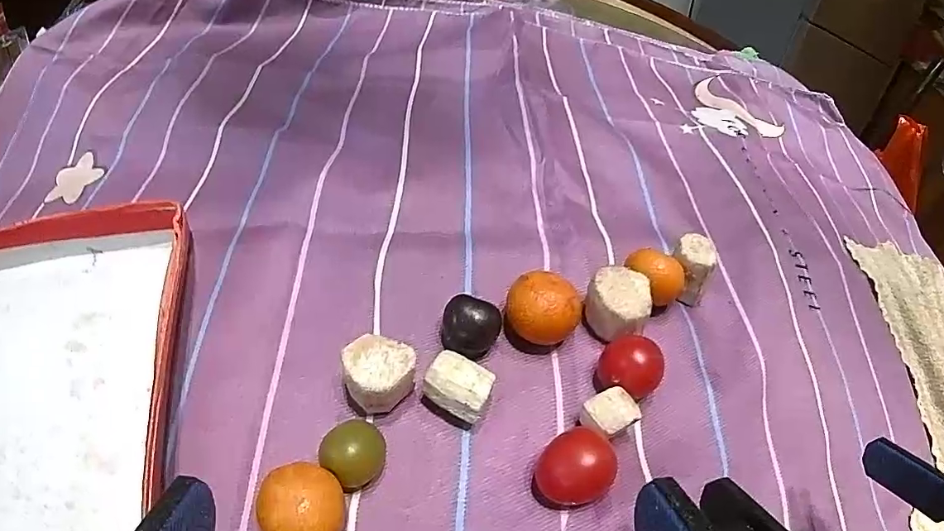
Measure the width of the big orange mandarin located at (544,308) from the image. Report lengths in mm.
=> 35mm.
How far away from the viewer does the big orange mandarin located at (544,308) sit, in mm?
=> 228mm.
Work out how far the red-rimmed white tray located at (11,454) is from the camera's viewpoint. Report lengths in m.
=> 0.187m.
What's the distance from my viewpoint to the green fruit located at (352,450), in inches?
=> 7.6in.
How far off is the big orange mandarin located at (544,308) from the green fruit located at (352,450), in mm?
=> 107mm.
